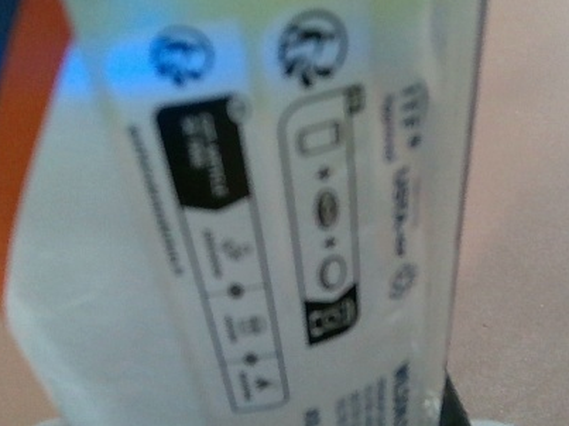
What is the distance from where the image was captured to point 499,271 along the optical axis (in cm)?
27.4

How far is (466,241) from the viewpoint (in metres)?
0.293

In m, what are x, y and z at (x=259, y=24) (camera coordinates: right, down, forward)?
(-0.002, -0.017, 0.049)

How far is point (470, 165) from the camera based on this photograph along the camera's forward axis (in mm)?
346

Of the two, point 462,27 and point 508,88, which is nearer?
point 462,27

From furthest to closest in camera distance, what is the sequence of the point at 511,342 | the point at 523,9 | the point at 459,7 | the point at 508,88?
the point at 523,9
the point at 508,88
the point at 511,342
the point at 459,7

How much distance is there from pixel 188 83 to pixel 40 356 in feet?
0.138

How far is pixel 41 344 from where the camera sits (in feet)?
0.226

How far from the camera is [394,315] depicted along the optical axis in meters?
0.071

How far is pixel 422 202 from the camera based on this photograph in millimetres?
65

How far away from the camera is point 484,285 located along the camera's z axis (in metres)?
0.268

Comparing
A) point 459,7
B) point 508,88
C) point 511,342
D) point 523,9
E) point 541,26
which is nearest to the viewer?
point 459,7

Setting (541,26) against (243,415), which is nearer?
(243,415)

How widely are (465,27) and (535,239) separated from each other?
0.253 metres

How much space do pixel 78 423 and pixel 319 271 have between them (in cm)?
4.4

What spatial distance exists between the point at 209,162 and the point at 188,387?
0.100 feet

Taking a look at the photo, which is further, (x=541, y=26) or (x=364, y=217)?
(x=541, y=26)

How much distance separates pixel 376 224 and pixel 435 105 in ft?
0.050

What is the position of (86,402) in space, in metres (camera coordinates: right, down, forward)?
(-0.026, 0.025, 0.074)

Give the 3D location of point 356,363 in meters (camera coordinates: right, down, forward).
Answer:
(0.010, 0.020, 0.072)

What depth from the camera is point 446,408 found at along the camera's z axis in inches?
5.05

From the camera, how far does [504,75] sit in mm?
432
